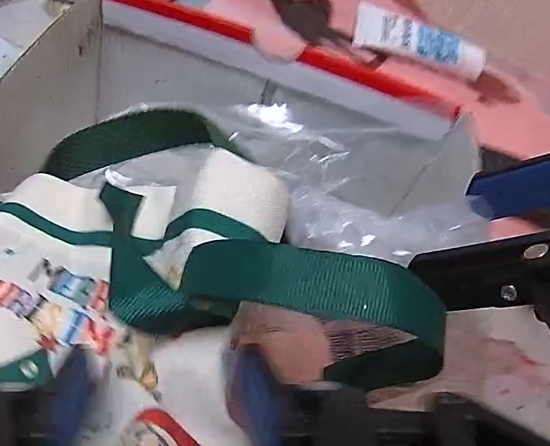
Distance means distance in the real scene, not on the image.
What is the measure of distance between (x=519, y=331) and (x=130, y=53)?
0.286 meters

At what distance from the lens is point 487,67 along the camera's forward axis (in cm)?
53.0

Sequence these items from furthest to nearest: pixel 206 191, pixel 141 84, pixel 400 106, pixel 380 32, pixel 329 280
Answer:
pixel 380 32, pixel 141 84, pixel 400 106, pixel 206 191, pixel 329 280

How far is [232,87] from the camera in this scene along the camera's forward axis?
314 mm

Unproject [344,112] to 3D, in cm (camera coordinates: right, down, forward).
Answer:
(3.7, -5.7, 30.9)

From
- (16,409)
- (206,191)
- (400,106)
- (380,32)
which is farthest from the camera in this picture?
(380,32)

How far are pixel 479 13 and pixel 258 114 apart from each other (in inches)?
13.24

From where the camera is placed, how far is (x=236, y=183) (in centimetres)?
14.8

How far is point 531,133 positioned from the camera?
48.4 centimetres

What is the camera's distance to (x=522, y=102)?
513 millimetres

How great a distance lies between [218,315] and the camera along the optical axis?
0.414ft

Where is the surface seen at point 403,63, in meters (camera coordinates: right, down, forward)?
(0.113, -0.135, 0.493)

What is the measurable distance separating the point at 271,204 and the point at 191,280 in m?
0.040

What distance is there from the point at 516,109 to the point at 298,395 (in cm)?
47.7

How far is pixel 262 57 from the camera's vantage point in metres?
0.294

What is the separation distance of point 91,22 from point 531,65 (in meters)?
0.443

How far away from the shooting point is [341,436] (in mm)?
82

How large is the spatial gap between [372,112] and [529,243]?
168mm

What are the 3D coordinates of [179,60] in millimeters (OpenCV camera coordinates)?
(-49, -87, 307)

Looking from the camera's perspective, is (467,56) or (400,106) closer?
(400,106)

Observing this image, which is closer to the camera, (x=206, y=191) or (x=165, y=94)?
(x=206, y=191)

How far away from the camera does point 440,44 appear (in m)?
0.490
